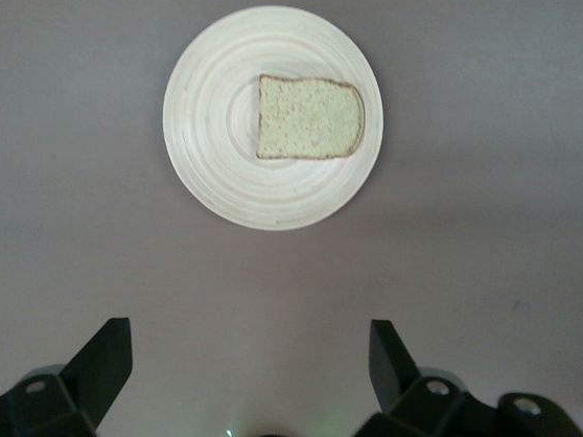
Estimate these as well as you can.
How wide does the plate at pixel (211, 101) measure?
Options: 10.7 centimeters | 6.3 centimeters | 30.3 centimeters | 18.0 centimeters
30.3 centimeters
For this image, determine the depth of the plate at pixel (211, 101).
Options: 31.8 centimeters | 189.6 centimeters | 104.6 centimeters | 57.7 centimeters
57.7 centimeters
